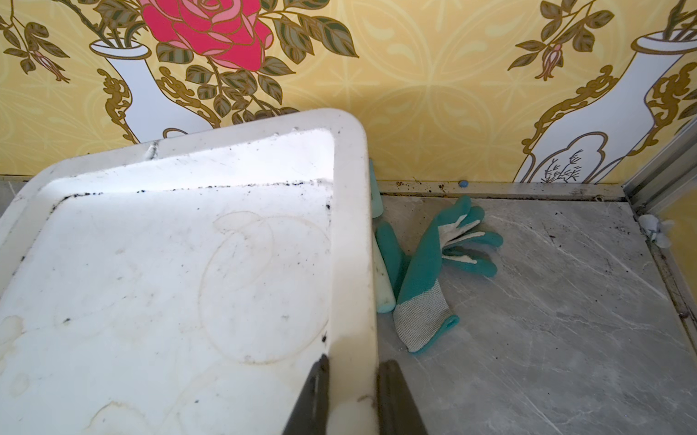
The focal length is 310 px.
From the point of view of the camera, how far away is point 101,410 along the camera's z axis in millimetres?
127

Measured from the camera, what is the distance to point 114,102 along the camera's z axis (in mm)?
398

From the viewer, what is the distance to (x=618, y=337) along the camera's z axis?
0.345 meters

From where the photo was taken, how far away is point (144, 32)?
0.319m

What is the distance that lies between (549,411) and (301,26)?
1.423ft

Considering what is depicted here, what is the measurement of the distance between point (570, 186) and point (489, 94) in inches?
8.02

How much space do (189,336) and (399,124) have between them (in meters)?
0.329

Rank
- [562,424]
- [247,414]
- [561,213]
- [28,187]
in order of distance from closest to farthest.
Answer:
[247,414], [28,187], [562,424], [561,213]

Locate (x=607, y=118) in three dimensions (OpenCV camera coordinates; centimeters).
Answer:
(30.1, -10.9, 35.8)

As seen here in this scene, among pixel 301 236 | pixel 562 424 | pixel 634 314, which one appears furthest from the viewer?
pixel 634 314

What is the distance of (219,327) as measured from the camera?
0.135m

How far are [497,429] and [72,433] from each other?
1.099ft

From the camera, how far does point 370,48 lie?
31.5cm

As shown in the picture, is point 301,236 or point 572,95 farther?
point 572,95

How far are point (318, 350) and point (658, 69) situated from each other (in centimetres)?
42.2

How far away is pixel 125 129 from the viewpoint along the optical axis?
433mm

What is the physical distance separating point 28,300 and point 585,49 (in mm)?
463

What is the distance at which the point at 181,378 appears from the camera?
12.7 cm

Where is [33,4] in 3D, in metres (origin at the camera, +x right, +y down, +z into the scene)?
(-0.320, -0.202, 0.302)

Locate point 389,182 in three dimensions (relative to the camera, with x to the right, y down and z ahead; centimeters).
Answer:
(6.1, -5.0, 46.5)

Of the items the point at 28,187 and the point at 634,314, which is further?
the point at 634,314

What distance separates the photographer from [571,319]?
1.164ft

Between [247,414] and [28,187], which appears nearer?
[247,414]
